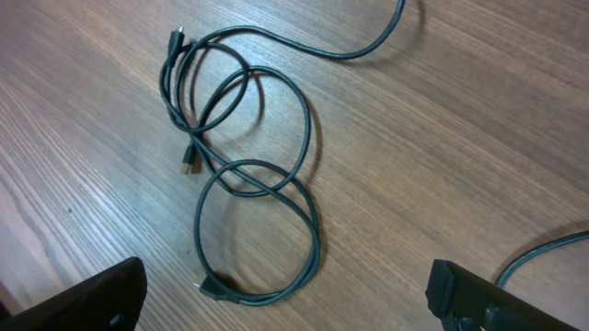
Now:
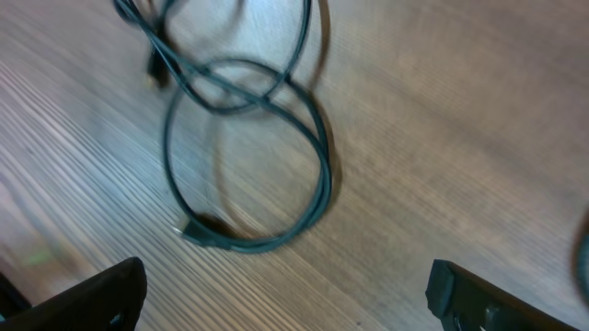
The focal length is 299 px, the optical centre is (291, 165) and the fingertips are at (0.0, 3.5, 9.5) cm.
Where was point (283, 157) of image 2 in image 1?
[284, 231]
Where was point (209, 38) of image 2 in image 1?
[235, 139]
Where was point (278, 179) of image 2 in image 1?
[280, 248]
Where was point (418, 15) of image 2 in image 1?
[381, 141]
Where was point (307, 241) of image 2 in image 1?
[300, 297]
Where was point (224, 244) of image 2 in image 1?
[234, 297]
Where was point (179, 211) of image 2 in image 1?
[199, 268]
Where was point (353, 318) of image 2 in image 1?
out of view
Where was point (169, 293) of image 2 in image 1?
out of view
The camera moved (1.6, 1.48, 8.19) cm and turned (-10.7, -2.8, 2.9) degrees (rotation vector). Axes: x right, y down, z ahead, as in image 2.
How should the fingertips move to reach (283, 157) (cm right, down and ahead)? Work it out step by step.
In image 1: (284, 231)
Lens distortion: small, but the shift is too small to rely on once the turn is undone
Depth ≈ 21.8 cm
Right of the camera = (x - centre x) · depth / focal length = (283 - 291) · 21.8 / 299 = -0.6 cm
Down from the camera = (y - centre y) · depth / focal length = (157 - 165) · 21.8 / 299 = -0.6 cm
From the fingertips = (right, down, depth) - fingertips = (-0.6, -0.6, 21.8) - (0.0, 3.5, 9.5) = (-0.6, -4.1, 12.3) cm
Would closing now pinch that exact spot? no
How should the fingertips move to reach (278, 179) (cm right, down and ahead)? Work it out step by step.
In image 1: (280, 248)
Lens distortion: small
With the camera's turn undone = (280, 248) rotated by (10.7, 2.8, -2.9) degrees = (297, 190)
Shift in x = 297 - 278 = 19 px
Pixels from centre = 297 - 291 = 6 px
Depth = (focal length · move right - pixels from centre · move ahead) / shift = (299 · 1.6 - 6 · 8.19) / 19 = (478.4 - 49.14) / 19 = 429.26 / 19 = 22.6 cm
Right of the camera = (x - centre x) · depth / focal length = (278 - 291) · 22.6 / 299 = -1.0 cm
Down from the camera = (y - centre y) · depth / focal length = (179 - 165) · 22.6 / 299 = 1.1 cm
From the fingertips = (right, down, depth) - fingertips = (-1.0, 1.1, 22.6) - (0.0, 3.5, 9.5) = (-1.0, -2.4, 13.1) cm
Would closing now pinch that exact spot? no
